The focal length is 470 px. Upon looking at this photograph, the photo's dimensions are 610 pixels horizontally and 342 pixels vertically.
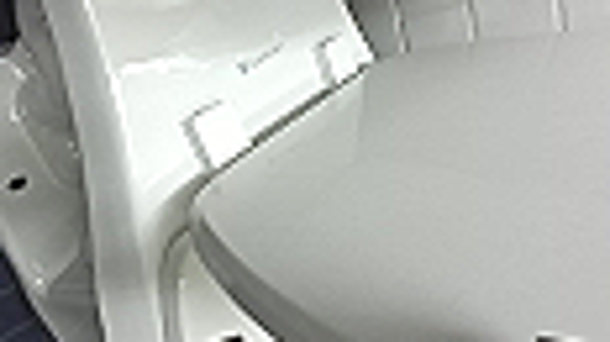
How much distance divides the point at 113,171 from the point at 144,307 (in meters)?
0.084

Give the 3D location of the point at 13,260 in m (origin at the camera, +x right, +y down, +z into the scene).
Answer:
(-0.369, 0.113, 0.590)

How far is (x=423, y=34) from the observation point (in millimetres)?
529

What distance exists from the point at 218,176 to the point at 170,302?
84 mm

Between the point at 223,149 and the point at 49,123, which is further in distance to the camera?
the point at 49,123

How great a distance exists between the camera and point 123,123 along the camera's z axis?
0.270 metres

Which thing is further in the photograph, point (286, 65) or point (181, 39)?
point (286, 65)

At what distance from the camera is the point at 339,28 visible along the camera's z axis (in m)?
0.417

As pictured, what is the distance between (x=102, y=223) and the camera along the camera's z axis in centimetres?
28.5

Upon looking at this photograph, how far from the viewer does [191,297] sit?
0.951ft

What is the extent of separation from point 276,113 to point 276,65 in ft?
0.120

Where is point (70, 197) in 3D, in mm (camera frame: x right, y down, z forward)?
(-320, 36, 642)

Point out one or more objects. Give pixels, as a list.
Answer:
- lid (502, 181)

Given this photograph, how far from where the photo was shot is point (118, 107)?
0.881 ft

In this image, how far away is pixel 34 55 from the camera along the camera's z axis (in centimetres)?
50.8

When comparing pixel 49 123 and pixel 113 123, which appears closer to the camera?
pixel 113 123

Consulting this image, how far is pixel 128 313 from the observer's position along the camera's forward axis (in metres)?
0.286

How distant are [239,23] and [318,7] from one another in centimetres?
9.3
